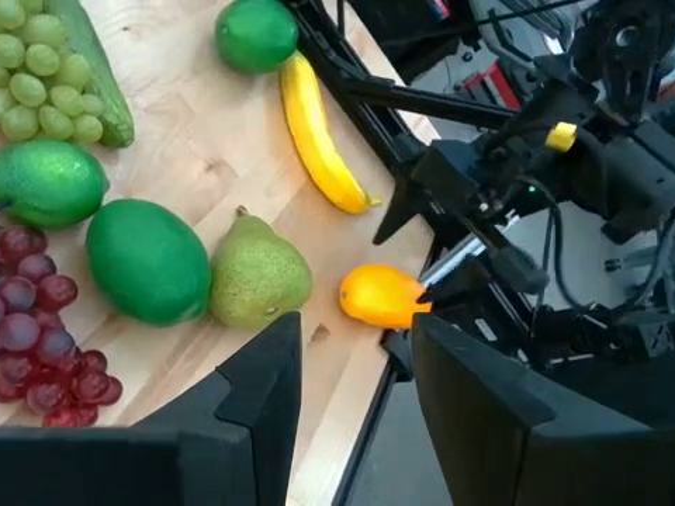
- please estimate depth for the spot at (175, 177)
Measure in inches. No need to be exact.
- around 14 in
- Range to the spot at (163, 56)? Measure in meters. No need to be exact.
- around 0.38 m
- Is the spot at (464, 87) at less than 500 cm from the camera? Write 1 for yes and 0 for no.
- 1
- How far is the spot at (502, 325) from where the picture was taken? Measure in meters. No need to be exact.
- around 0.67 m
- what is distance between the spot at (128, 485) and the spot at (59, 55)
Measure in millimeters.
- around 303 mm
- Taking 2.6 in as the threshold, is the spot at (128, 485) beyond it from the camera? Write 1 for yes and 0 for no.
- 0
